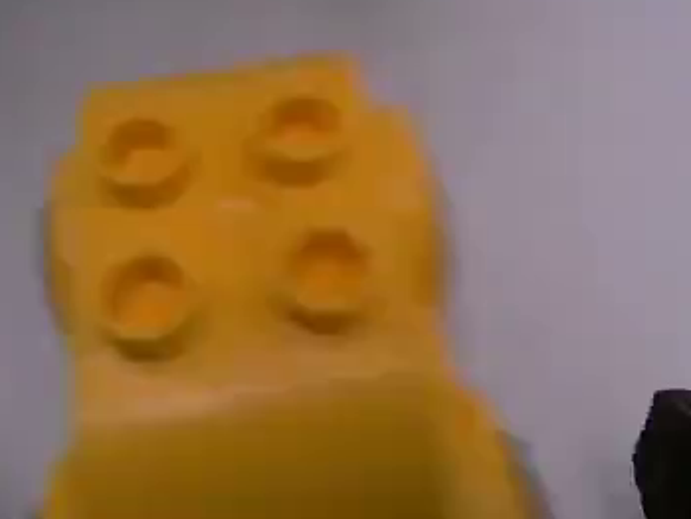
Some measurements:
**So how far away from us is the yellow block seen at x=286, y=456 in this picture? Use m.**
0.084

